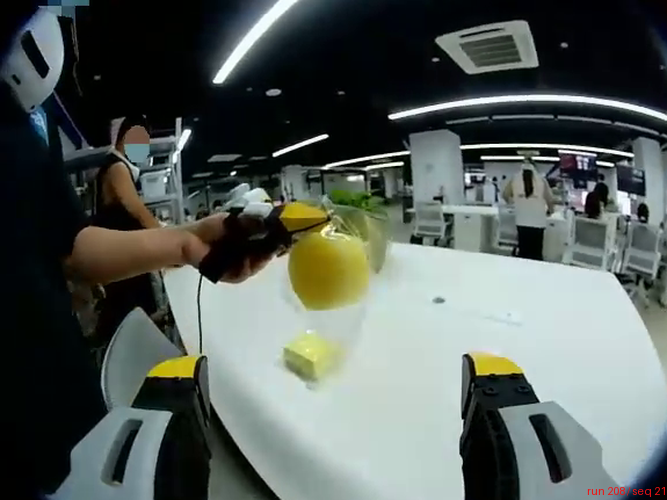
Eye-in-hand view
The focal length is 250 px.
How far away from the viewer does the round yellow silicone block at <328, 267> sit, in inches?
8.7 inches
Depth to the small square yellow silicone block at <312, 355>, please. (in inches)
15.7 inches
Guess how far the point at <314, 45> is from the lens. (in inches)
83.7 inches
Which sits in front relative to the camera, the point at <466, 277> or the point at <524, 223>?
the point at <466, 277>
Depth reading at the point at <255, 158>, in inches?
212.8 inches
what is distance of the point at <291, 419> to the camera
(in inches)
11.7 inches
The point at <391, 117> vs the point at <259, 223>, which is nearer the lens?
the point at <259, 223>
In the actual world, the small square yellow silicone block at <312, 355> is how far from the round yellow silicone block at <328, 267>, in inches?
9.8 inches
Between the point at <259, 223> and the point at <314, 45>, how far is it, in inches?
118.3 inches
